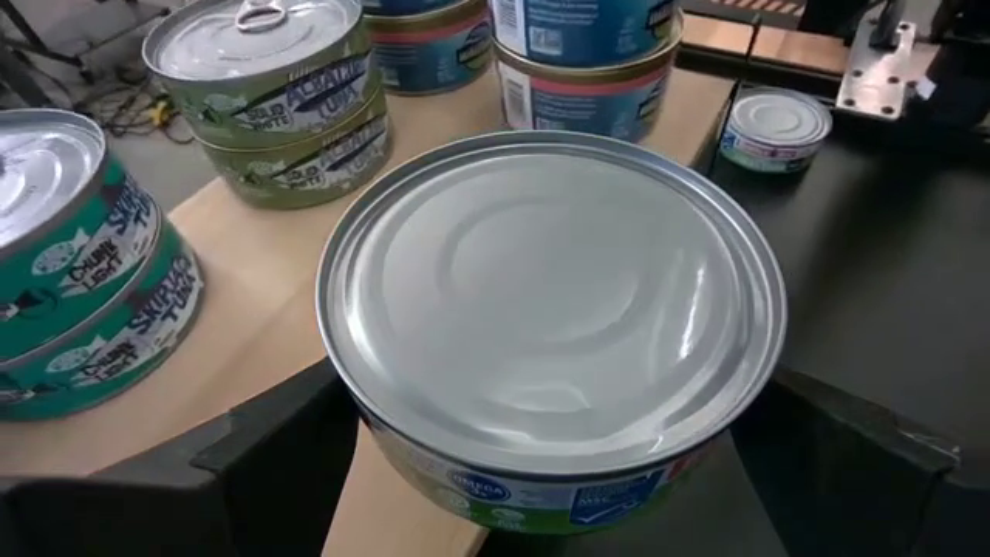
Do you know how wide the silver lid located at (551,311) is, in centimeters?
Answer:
About 8.2 centimeters
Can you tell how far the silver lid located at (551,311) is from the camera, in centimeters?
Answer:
About 8.8 centimeters
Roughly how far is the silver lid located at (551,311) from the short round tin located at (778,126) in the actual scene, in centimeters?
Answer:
About 42.0 centimeters
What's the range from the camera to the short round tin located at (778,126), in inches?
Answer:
About 16.4 inches
